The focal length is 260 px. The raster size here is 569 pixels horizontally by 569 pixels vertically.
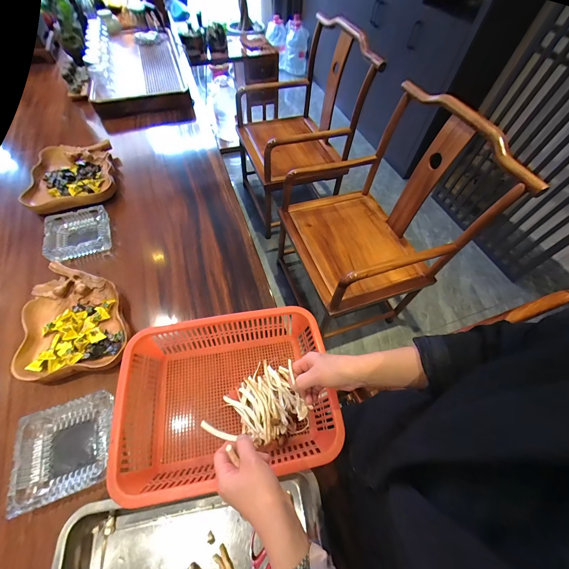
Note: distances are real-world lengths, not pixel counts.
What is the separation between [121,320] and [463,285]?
70.69 inches

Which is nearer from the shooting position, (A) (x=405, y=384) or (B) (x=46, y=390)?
(A) (x=405, y=384)

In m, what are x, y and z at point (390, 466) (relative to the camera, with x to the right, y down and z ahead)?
(0.099, 0.170, 0.241)

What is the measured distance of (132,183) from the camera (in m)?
0.898

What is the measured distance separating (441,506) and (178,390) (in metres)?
0.495

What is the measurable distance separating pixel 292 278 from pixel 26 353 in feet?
3.870

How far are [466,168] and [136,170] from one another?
2156 mm

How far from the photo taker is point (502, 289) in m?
1.597

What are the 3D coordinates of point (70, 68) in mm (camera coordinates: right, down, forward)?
(-917, -926, 1107)

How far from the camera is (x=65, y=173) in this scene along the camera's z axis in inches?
32.23

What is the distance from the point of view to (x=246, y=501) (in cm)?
28.6

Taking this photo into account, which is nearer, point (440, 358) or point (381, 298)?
point (440, 358)

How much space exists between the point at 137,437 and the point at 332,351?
1.041m

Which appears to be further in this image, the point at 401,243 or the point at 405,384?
the point at 401,243

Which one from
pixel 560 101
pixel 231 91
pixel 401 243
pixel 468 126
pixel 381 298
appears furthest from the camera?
pixel 231 91

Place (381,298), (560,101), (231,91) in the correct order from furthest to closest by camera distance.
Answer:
(231,91), (381,298), (560,101)

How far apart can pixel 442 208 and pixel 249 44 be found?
5.941ft

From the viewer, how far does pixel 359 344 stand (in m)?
1.357

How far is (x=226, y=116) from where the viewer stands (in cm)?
212.5

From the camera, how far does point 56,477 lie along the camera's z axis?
1.478ft

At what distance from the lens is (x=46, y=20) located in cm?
138.1

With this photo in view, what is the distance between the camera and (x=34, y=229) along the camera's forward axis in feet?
2.432

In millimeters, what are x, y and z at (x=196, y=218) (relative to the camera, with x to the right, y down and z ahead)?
(-272, -206, 801)
